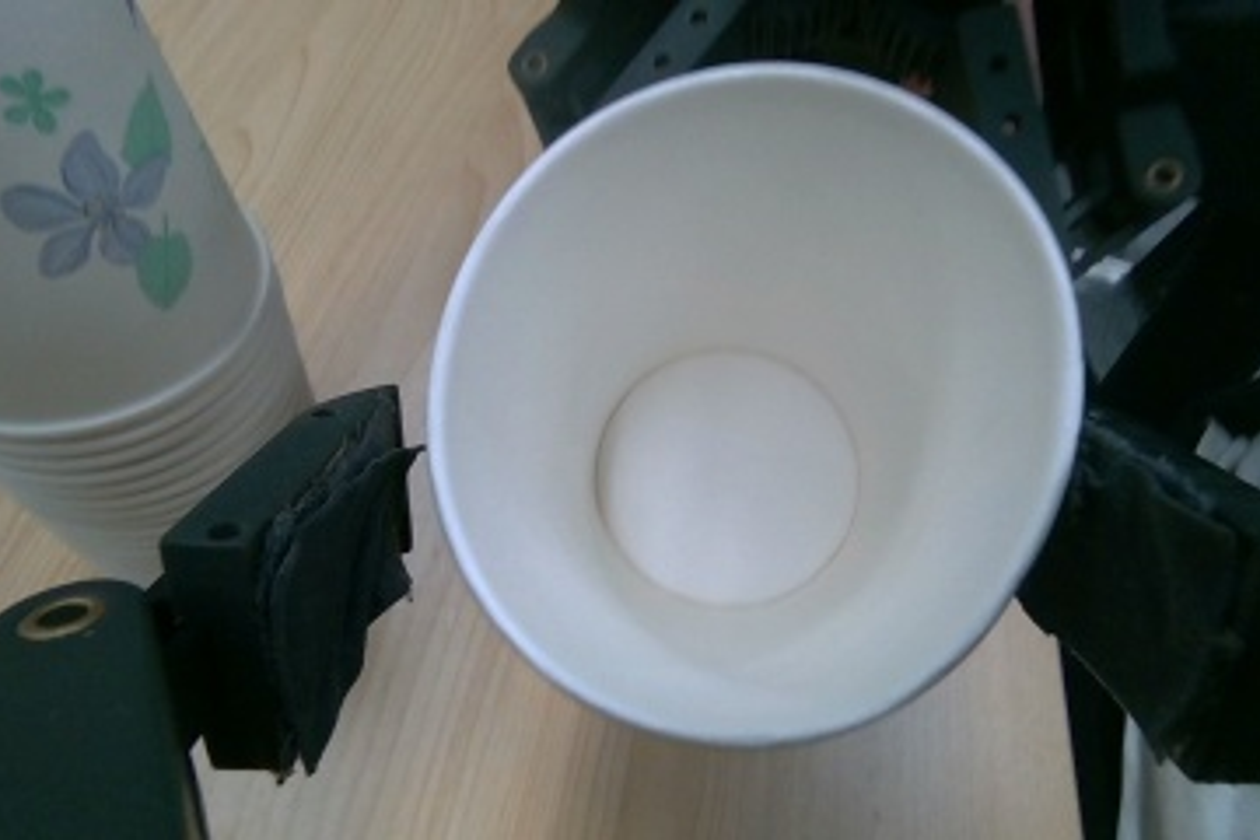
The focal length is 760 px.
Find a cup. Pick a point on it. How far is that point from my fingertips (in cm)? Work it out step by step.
Where the fingertips would meet: pixel (690, 433), depth: about 11.2 cm
Cup: pixel (754, 411), depth: about 11.9 cm
Ahead = object depth - fingertip depth = 11.9 - 11.2 = 0.7 cm
Right of the fingertips: about 1.1 cm
Down from the fingertips: about -0.3 cm
Distance = sqrt(ahead^2 + right^2 + down^2) = sqrt(0.7^2 + 1.1^2 + (-0.3)^2) = 1.3 cm
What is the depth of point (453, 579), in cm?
23.7
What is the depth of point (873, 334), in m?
0.100
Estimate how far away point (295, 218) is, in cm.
30.5
